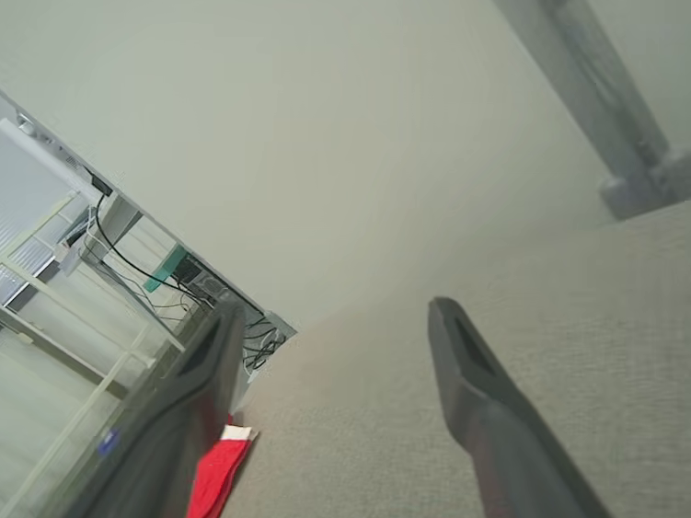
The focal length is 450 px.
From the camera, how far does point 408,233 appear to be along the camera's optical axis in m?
0.824

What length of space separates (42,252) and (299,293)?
1.919 metres

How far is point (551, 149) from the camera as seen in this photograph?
1.990 ft

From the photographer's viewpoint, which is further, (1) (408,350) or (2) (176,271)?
(2) (176,271)

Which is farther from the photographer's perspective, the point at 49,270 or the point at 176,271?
the point at 49,270

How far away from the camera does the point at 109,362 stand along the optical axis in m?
2.486

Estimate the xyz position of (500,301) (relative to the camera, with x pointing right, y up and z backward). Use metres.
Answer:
(0.131, -0.036, -0.386)

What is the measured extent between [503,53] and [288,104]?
33.1 cm

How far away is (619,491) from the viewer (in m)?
0.211

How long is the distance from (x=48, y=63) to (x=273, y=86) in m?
0.523

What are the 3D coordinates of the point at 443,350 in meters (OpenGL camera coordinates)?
(0.020, -0.019, -0.094)

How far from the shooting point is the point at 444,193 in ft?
2.392

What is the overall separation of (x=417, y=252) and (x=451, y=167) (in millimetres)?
206

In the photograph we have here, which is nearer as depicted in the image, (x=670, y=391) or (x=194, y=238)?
(x=670, y=391)

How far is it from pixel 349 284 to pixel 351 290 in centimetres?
1.8

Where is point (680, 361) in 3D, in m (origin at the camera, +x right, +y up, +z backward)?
(0.174, -0.053, -0.236)

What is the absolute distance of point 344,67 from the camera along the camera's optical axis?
643 mm

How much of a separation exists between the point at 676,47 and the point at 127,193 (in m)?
1.105

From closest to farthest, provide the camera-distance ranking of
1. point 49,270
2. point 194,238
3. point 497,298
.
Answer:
point 497,298
point 194,238
point 49,270

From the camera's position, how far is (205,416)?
0.253ft

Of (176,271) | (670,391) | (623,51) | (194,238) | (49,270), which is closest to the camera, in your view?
(670,391)

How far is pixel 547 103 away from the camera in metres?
0.568

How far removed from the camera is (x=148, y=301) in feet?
6.202
